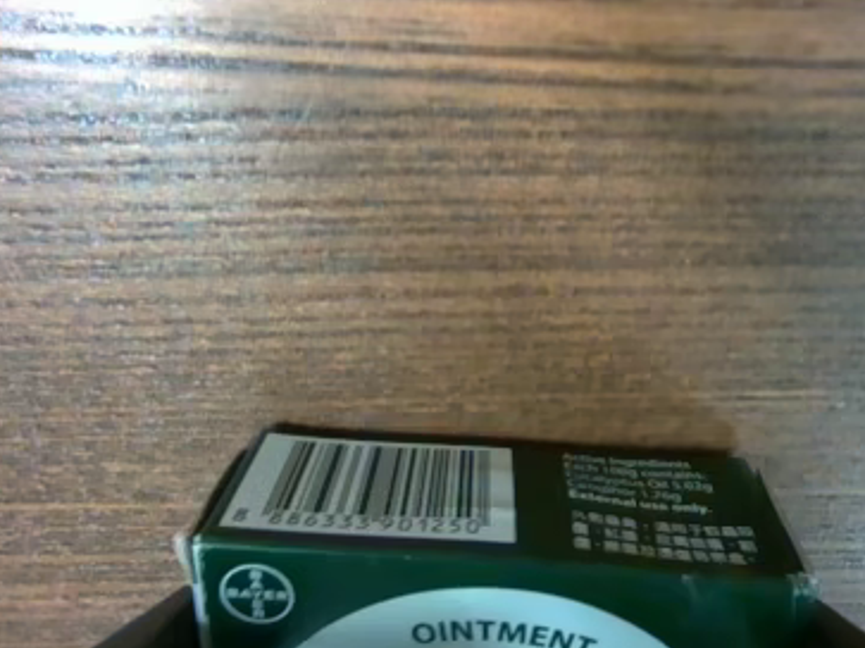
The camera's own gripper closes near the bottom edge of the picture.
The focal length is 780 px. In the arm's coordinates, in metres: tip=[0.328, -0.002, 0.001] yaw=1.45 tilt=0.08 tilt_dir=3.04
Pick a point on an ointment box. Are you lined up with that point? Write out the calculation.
Ointment box: pixel (494, 634)
Going straight down, the gripper lands at: (492, 620)
Gap right in the picture ≈ 0.000 m
Gap up in the picture ≈ 0.013 m
Picture right, in the arm's axes = (cos(yaw), sin(yaw)) = (cos(1.45), sin(1.45)) = (0.121, 0.993)
Picture up, in the arm's axes = (-sin(yaw), cos(yaw)) = (-0.993, 0.121)
Move = gap right × picture right + gap up × picture up = 0.000 × (0.121, 0.993) + 0.013 × (-0.993, 0.121) = (-0.013, 0.002) m
New position = tip + move = (0.328, -0.002) + (-0.013, 0.002) = (0.315, 0.000) m
Length of the move = √((-0.013)² + 0.002²) = 0.013 m
Lined up (within 0.02 m)? 0.013 < 0.02, so yes
